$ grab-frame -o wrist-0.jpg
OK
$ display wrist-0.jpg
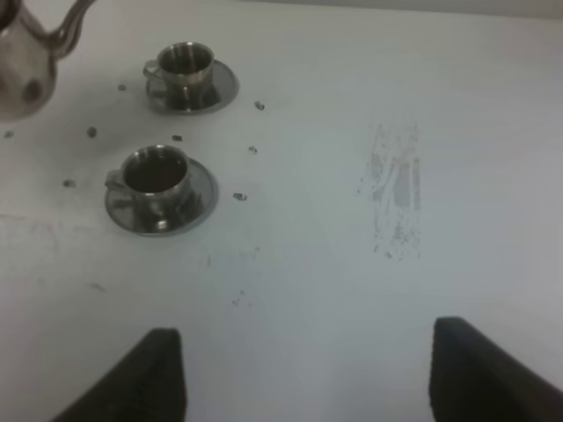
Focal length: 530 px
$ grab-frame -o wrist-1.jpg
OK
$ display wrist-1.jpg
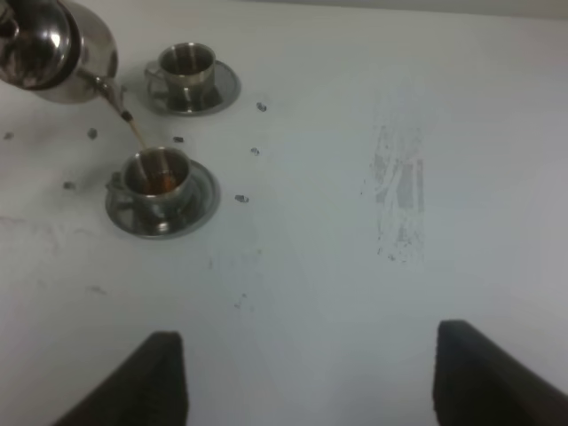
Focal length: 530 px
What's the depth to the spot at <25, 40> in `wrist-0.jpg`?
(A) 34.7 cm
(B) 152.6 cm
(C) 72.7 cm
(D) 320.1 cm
(A) 34.7 cm
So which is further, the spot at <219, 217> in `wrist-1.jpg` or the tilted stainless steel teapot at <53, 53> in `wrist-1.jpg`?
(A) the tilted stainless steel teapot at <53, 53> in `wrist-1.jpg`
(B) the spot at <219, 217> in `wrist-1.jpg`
(B) the spot at <219, 217> in `wrist-1.jpg`
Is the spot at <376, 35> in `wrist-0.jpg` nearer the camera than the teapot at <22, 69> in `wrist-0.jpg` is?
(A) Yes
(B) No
(B) No
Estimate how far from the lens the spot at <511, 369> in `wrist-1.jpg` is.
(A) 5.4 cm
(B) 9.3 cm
(B) 9.3 cm
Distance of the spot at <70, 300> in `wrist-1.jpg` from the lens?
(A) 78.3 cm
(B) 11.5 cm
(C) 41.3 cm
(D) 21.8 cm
(C) 41.3 cm
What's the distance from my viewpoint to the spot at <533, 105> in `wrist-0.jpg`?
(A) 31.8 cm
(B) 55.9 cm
(B) 55.9 cm
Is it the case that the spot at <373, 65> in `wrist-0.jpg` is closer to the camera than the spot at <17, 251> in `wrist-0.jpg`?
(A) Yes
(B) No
(B) No
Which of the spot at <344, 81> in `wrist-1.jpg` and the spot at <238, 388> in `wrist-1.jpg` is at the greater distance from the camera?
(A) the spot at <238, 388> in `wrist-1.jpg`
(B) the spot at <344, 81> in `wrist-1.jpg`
(B) the spot at <344, 81> in `wrist-1.jpg`
